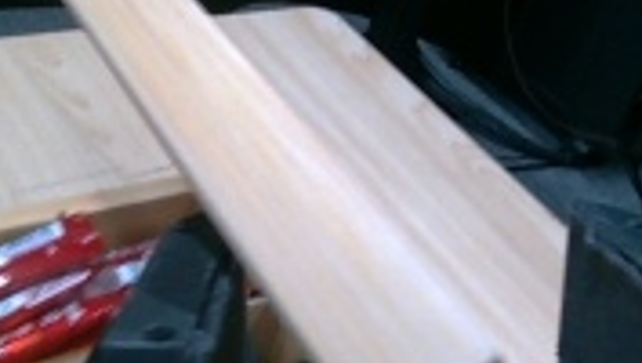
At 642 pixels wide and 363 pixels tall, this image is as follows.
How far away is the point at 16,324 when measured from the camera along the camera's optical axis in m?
0.288

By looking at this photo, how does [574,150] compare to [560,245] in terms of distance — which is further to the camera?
[574,150]

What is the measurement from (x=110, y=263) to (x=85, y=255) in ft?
0.086

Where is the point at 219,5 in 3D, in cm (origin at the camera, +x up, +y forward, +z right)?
(36.5, 166.1, -21.1)

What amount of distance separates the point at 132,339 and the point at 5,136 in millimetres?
428

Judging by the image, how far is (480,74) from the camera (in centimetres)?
178.7

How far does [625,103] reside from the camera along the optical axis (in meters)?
1.611

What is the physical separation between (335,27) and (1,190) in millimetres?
321

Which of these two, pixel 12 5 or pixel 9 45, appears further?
pixel 12 5

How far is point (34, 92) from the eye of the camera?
50.1 cm

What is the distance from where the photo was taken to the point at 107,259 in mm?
335

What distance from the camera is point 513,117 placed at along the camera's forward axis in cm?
180.1

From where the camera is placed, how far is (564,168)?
1.760 m

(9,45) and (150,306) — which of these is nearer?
(150,306)

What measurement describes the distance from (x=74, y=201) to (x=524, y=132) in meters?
1.565

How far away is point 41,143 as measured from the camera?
0.465m

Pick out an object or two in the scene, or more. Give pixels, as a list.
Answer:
- lid (299, 176)

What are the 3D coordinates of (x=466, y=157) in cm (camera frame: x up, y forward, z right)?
(1.6, 55.4, 10.2)
